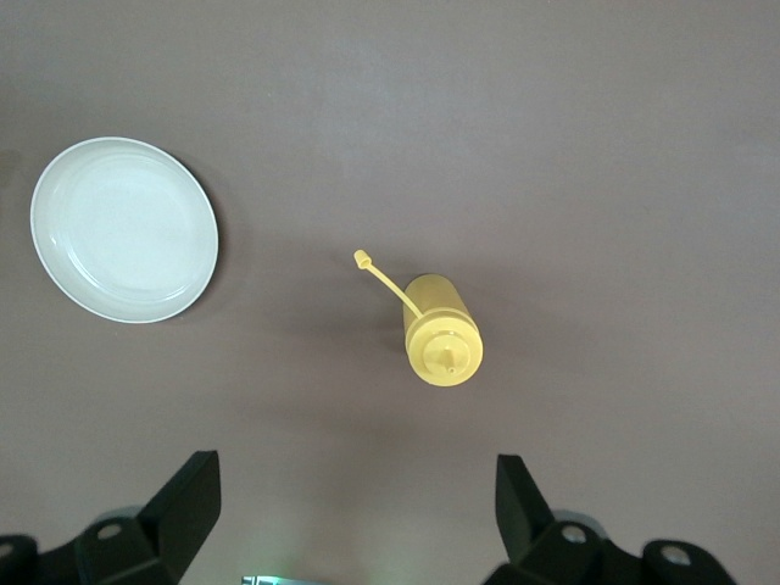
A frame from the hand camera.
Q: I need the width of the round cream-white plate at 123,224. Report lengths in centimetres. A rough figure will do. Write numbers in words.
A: twenty centimetres
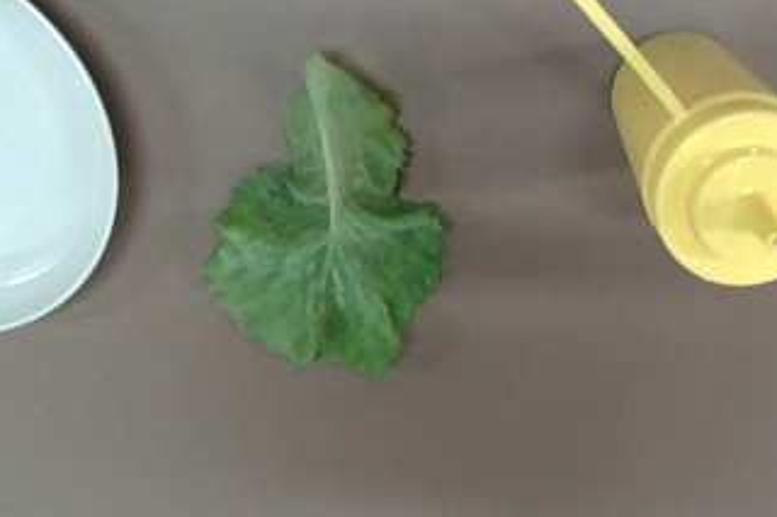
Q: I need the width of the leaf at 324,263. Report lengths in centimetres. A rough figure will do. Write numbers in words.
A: eleven centimetres
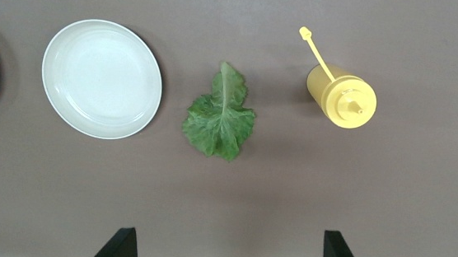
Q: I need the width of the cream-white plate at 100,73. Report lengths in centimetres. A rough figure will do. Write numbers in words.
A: twenty centimetres
